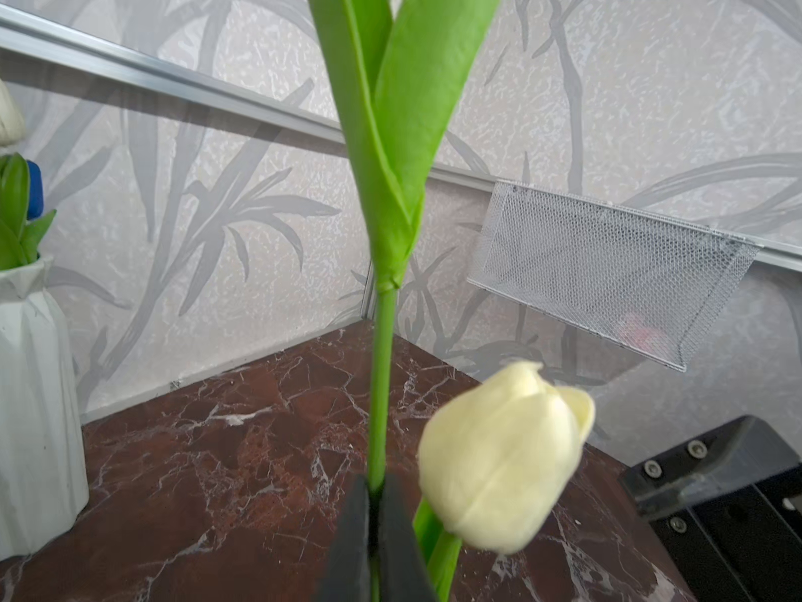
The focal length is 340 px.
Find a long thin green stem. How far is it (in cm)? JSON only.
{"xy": [386, 297], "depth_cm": 7.7}
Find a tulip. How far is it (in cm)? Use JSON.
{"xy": [500, 446], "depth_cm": 7.5}
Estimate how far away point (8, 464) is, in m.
0.255
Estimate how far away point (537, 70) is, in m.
0.619
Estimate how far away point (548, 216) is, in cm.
61.7
